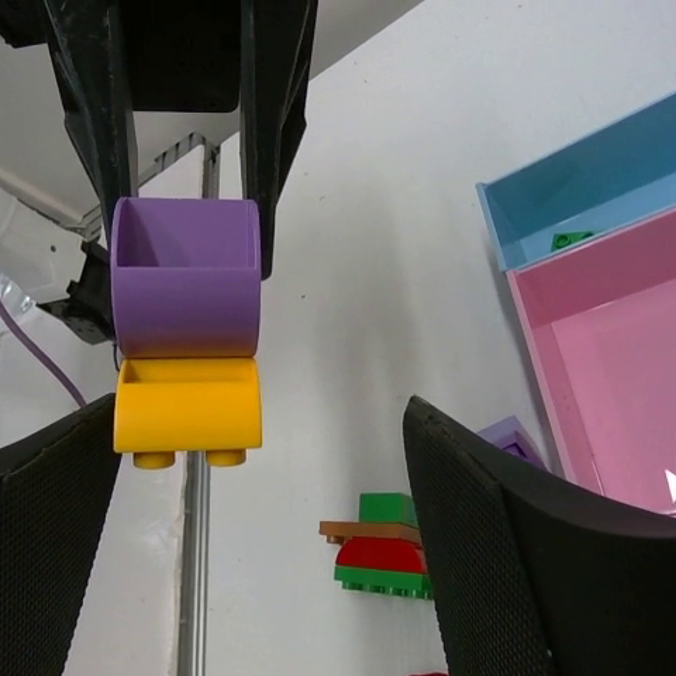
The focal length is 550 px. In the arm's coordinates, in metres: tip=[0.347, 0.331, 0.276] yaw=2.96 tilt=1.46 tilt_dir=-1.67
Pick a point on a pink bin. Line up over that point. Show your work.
Pink bin: pixel (628, 316)
Where the gripper would land: (262, 407)
Error right in the picture ≈ 0.090 m
Error up in the picture ≈ 0.131 m
Picture right, in the arm's axes = (cos(yaw), sin(yaw)) = (cos(2.96), sin(2.96)) = (-0.984, 0.181)
Picture up, in the arm's axes = (-sin(yaw), cos(yaw)) = (-0.181, -0.984)
Move = error right × picture right + error up × picture up = 0.090 × (-0.984, 0.181) + 0.131 × (-0.181, -0.984) = (-0.112, -0.113) m
Target = tip + move = (0.347, 0.331) + (-0.112, -0.113) = (0.235, 0.218) m
Length of the move = √((-0.112)² + (-0.113)²) = 0.159 m
Lined up before moving (within 0.02 m)? 0.159 ≥ 0.02, so no
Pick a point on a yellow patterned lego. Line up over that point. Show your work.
Yellow patterned lego: pixel (178, 404)
Where the gripper would land: (262, 407)
Error right in the picture ≈ 0.003 m
Error up in the picture ≈ -0.013 m
Picture right, in the arm's axes = (cos(yaw), sin(yaw)) = (cos(2.96), sin(2.96)) = (-0.984, 0.181)
Picture up, in the arm's axes = (-sin(yaw), cos(yaw)) = (-0.181, -0.984)
Move = error right × picture right + error up × picture up = 0.003 × (-0.984, 0.181) + (-0.013) × (-0.181, -0.984) = (-0.001, 0.013) m
Target = tip + move = (0.347, 0.331) + (-0.001, 0.013) = (0.346, 0.344) m
Length of the move = √((-0.001)² + 0.013²) = 0.013 m
Lined up before moving (within 0.02 m)? 0.013 < 0.02, so yes
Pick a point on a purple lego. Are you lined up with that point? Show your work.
Purple lego: pixel (183, 254)
Where the gripper would land: (262, 407)
Error right in the picture ≈ 0.006 m, ignoring height (the point only appears left of the landing spot because of the viewpoint)
Error up in the picture ≈ 0.023 m
Picture right, in the arm's axes = (cos(yaw), sin(yaw)) = (cos(2.96), sin(2.96)) = (-0.984, 0.181)
Picture up, in the arm's axes = (-sin(yaw), cos(yaw)) = (-0.181, -0.984)
Move = error right × picture right + error up × picture up = 0.006 × (-0.984, 0.181) + 0.023 × (-0.181, -0.984) = (-0.010, -0.022) m
Target = tip + move = (0.347, 0.331) + (-0.010, -0.022) = (0.337, 0.309) m
Length of the move = √((-0.010)² + (-0.022)²) = 0.024 m
Lined up (within 0.02 m)? 0.024 ≥ 0.02, so no
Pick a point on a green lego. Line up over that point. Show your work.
Green lego: pixel (378, 507)
Where the gripper would land: (262, 407)
Error right in the picture ≈ -0.086 m, ignoring height (the point only appears right of the landing spot because of the viewpoint)
Error up in the picture ≈ 0.035 m, ignoring height (the point only appears below the landing spot because of the viewpoint)
Picture right, in the arm's axes = (cos(yaw), sin(yaw)) = (cos(2.96), sin(2.96)) = (-0.984, 0.181)
Picture up, in the arm's axes = (-sin(yaw), cos(yaw)) = (-0.181, -0.984)
Move = error right × picture right + error up × picture up = -0.086 × (-0.984, 0.181) + 0.035 × (-0.181, -0.984) = (0.078, -0.050) m
Target = tip + move = (0.347, 0.331) + (0.078, -0.050) = (0.425, 0.281) m
Length of the move = √(0.078² + (-0.050)²) = 0.093 m
Lined up before moving (within 0.02 m)? 0.093 ≥ 0.02, so no
